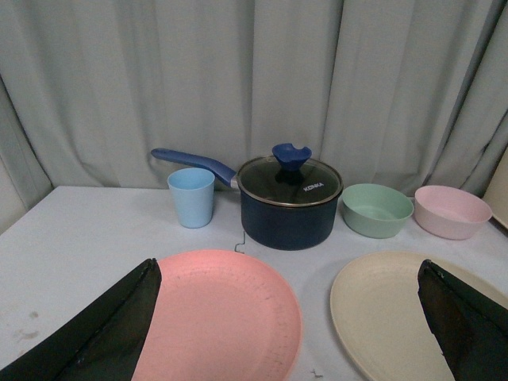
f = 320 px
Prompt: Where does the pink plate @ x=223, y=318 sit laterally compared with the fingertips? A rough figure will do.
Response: My estimate is 2 in left.

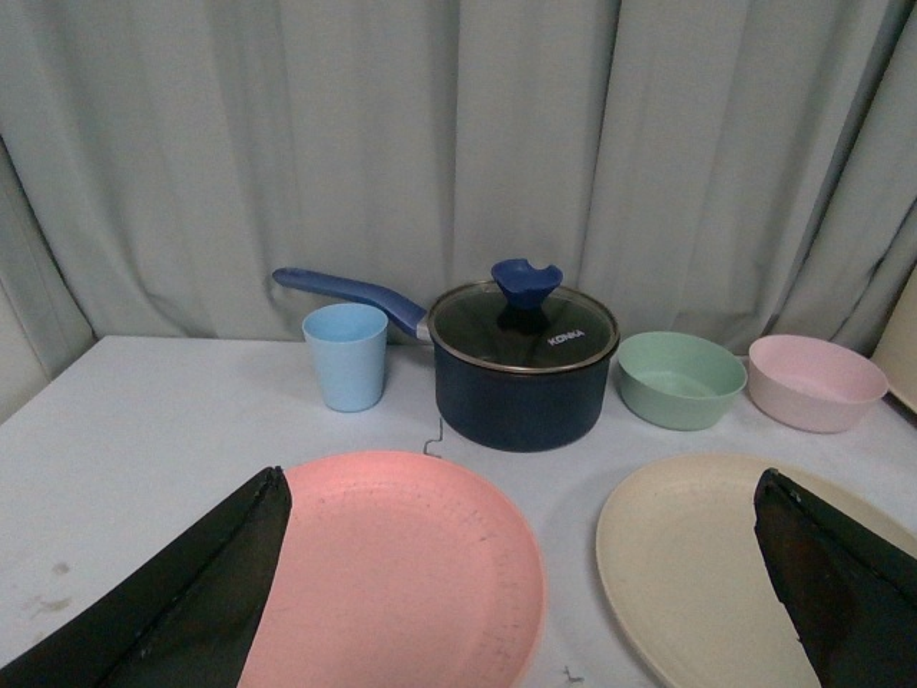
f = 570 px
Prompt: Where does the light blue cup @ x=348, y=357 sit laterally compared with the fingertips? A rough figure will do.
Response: My estimate is 4 in left.

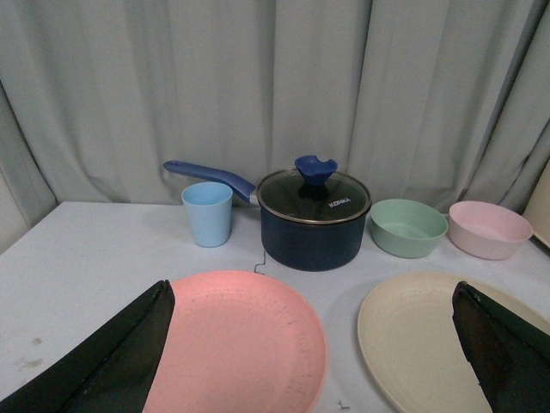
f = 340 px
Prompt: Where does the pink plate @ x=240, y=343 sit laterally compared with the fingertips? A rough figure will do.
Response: My estimate is 2 in left.

